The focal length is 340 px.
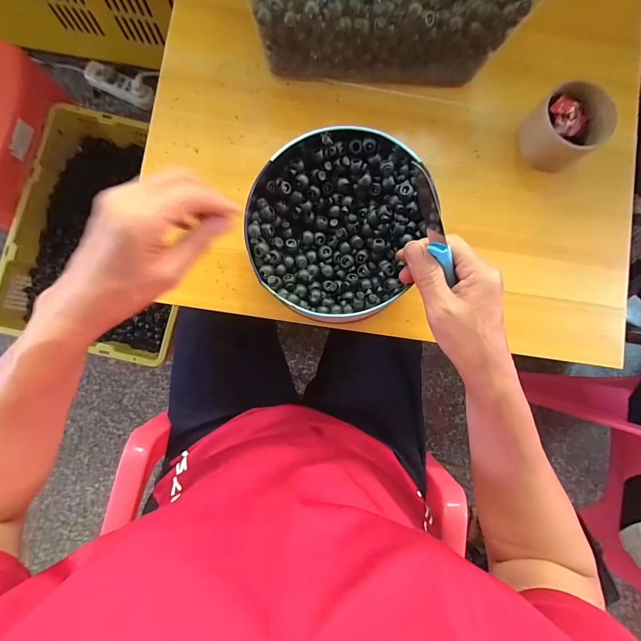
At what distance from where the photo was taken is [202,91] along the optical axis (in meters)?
0.406

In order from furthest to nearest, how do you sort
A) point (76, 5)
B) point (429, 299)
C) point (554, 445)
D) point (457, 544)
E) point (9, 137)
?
point (554, 445) > point (76, 5) > point (9, 137) > point (457, 544) > point (429, 299)

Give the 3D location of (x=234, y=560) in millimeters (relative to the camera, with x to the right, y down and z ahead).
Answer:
(-48, 134, 190)

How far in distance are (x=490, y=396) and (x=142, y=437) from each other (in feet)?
1.358

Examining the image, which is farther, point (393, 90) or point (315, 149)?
point (393, 90)

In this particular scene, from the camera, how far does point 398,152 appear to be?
35.4 centimetres

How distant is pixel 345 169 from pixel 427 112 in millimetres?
162

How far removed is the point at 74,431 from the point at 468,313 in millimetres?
988

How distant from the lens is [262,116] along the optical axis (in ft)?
1.351

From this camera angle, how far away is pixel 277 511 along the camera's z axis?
0.237 metres

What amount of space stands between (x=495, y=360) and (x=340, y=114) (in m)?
0.340

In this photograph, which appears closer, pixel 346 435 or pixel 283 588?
pixel 283 588

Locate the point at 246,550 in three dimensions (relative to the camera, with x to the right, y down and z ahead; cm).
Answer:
(-4.3, 13.4, 19.9)

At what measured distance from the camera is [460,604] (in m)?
0.191

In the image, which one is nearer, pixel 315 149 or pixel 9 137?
pixel 315 149

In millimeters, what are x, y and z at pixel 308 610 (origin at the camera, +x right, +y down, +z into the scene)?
(-6, 150, 176)

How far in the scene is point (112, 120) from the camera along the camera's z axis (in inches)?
27.81

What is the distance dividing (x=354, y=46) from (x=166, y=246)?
302mm

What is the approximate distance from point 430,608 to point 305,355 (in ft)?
2.449

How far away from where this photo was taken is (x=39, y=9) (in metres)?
0.984

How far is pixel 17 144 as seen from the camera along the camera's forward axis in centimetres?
64.8

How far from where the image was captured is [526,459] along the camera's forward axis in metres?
0.292

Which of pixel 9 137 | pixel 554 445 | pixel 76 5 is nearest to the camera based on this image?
pixel 9 137
